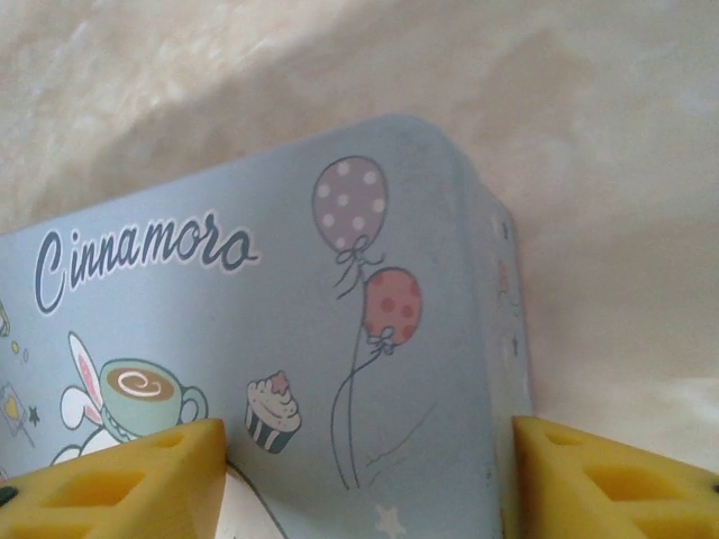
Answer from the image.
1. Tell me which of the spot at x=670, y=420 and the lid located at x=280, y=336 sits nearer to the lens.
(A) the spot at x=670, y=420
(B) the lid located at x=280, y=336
B
